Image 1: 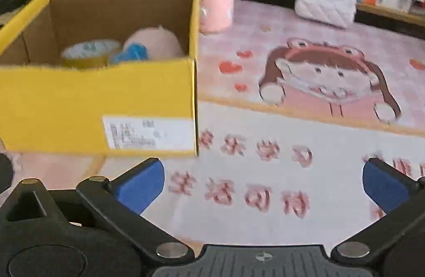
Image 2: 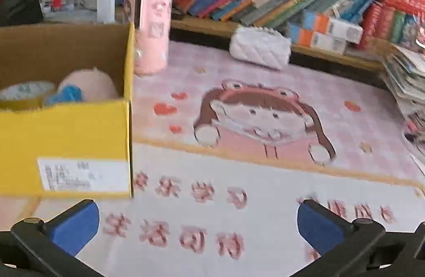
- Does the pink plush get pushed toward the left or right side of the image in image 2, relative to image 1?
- Left
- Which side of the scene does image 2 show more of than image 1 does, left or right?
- Right
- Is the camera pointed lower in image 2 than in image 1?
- No
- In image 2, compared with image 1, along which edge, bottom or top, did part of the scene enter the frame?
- Top
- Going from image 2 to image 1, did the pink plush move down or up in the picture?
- Up
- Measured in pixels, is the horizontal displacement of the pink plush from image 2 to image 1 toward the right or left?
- Right
